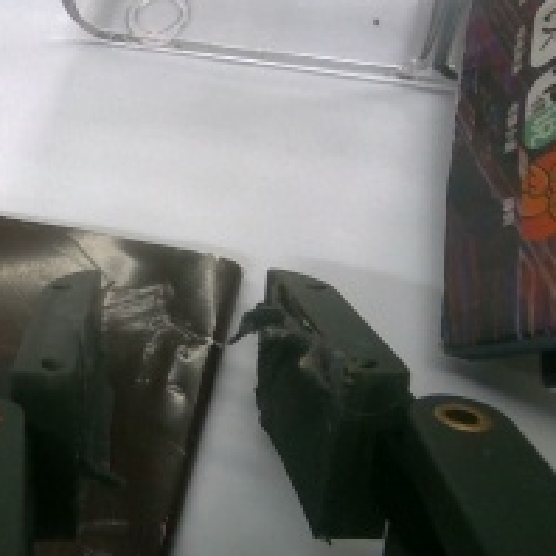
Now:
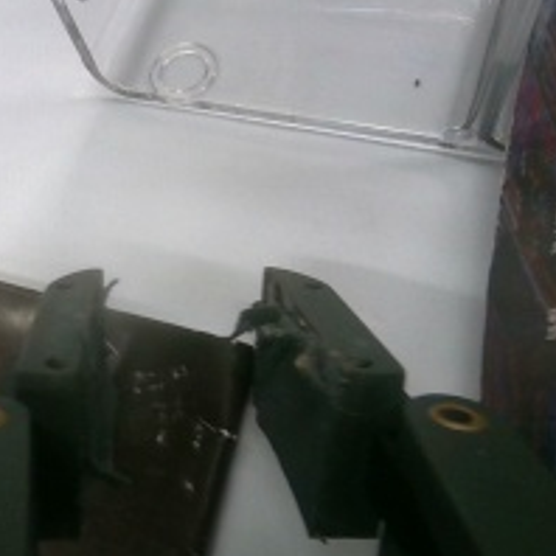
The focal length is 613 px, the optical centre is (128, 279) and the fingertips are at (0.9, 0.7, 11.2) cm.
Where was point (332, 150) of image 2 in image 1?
[300, 84]
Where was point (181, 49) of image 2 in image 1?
out of view
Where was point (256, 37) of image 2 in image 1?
out of view
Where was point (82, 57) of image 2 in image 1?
out of view
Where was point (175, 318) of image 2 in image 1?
[157, 237]
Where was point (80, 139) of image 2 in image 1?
[59, 80]
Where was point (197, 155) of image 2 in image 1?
[175, 93]
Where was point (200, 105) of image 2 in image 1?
[175, 45]
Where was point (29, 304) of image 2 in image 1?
[14, 237]
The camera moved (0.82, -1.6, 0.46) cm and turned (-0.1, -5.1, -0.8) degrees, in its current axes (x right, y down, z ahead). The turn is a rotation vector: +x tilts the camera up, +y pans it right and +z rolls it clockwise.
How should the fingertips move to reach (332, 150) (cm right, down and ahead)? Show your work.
Same point in image 1: (300, 84)
Lens distortion: small
Corrected for the turn = (300, 84) rotated by (0.1, 5.1, 0.8) degrees = (363, 80)
Disparity in y = 80 - 150 = -70 px
Pixels from centre = 80 - 279 = -199 px
Depth = (focal length * move down - pixels from centre * move ahead) / disparity = (613 * (-1.6) - (-199) * 0.46) / (-70) = (-980.8 - (-91.54)) / (-70) = -889.26 / (-70) = 12.7 cm
Right of the camera = (x - centre x) * depth / focal length = (332 - 128) * 12.7 / 613 = 4.2 cm
Down from the camera = (y - centre y) * depth / focal length = (150 - 279) * 12.7 / 613 = -2.7 cm
Offset = (right, down, depth) - fingertips = (4.2, -2.7, 12.7) - (0.9, 0.7, 11.2) = (3.3, -3.4, 1.5) cm
Between the fingers? no
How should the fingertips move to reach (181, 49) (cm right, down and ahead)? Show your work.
Same point in image 1: out of view, so can't triangulate
Estimated depth ≈ 14.2 cm
Right of the camera = (x - centre x) * depth / focal length = (181 - 128) * 14.2 / 613 = 1.2 cm
Down from the camera = (y - centre y) * depth / focal length = (49 - 279) * 14.2 / 613 = -5.3 cm
Offset = (right, down, depth) - fingertips = (1.2, -5.3, 14.2) - (0.9, 0.7, 11.2) = (0.3, -6.0, 3.0) cm
Between the fingers? no
